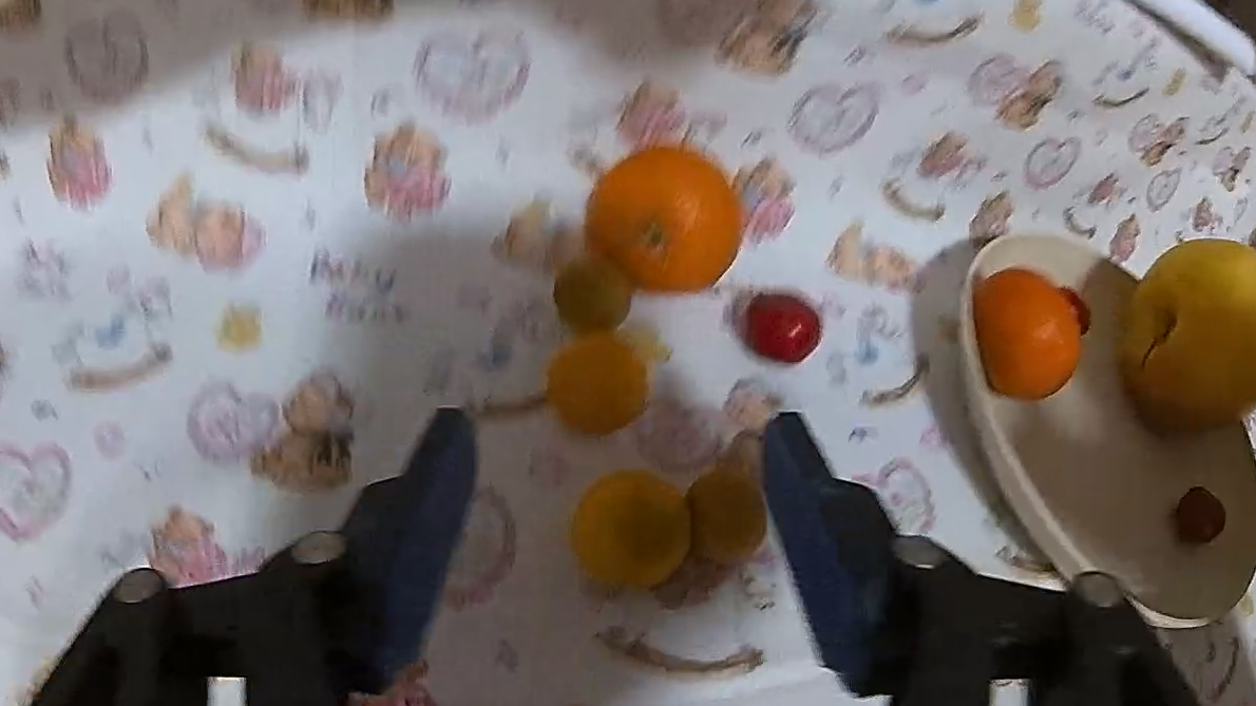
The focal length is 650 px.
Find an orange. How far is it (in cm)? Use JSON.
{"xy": [666, 216], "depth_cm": 19.8}
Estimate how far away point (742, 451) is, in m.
0.187
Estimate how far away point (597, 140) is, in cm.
22.2
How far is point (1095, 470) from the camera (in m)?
0.194
